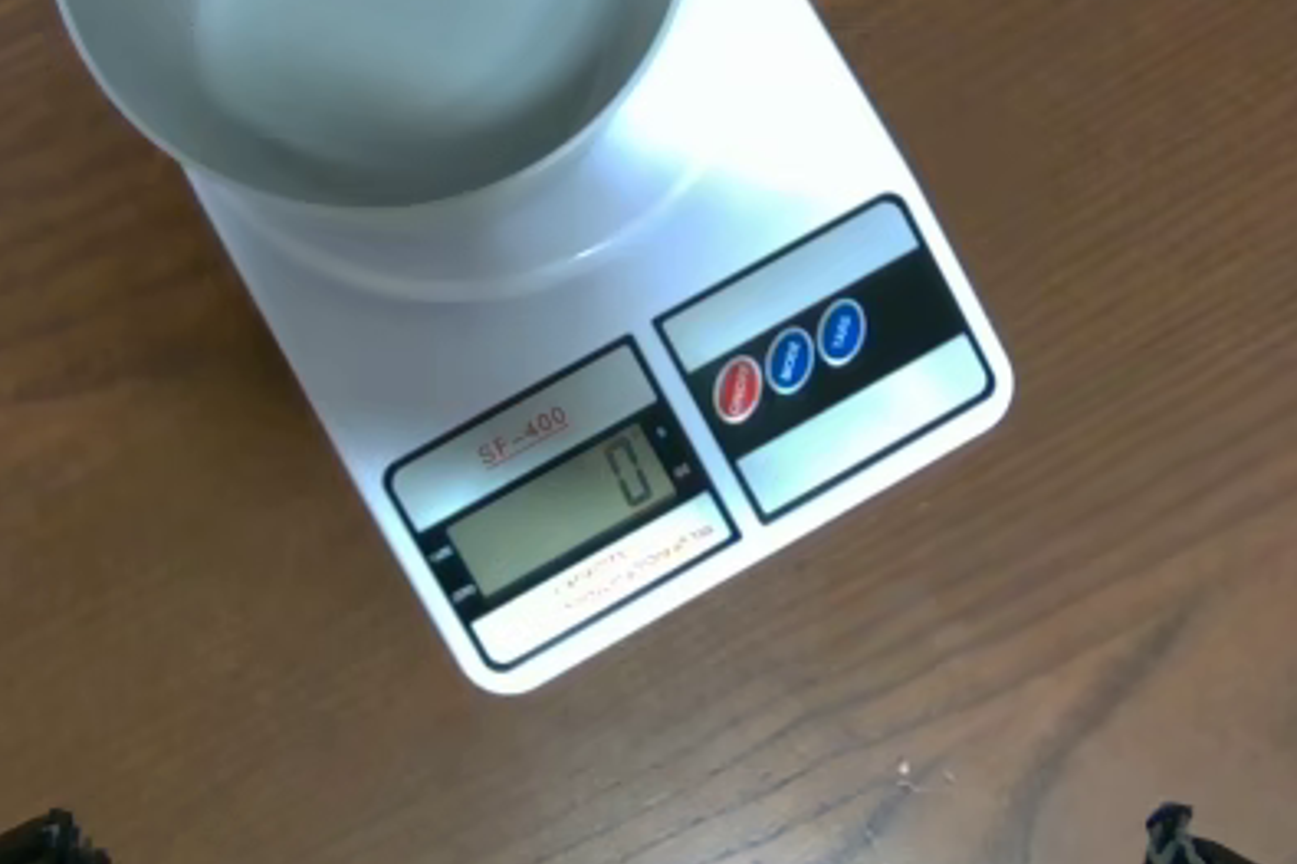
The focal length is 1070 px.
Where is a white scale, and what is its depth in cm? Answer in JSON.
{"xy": [645, 369], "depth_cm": 25.1}
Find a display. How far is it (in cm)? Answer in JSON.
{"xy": [609, 484], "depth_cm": 25.1}
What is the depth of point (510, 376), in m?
0.249
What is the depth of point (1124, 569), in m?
0.271
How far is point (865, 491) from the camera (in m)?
0.256
